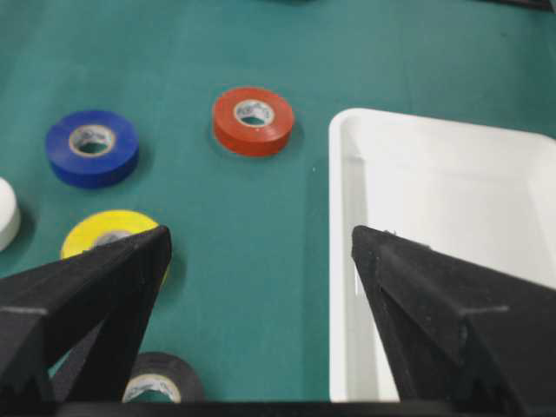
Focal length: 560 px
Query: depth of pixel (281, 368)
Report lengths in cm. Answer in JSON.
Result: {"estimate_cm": 37.1}
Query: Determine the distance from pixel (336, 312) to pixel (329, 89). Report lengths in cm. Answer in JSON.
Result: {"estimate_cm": 27.1}
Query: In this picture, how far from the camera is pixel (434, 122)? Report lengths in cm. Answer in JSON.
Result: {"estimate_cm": 48.3}
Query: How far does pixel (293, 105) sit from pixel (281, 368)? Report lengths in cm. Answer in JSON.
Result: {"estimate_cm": 26.1}
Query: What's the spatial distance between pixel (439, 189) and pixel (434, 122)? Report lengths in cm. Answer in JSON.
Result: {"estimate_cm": 5.8}
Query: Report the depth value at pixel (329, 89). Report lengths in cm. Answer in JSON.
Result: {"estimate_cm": 55.6}
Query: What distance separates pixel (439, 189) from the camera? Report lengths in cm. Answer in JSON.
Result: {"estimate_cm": 49.3}
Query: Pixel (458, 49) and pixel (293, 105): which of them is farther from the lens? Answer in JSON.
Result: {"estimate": "pixel (458, 49)"}
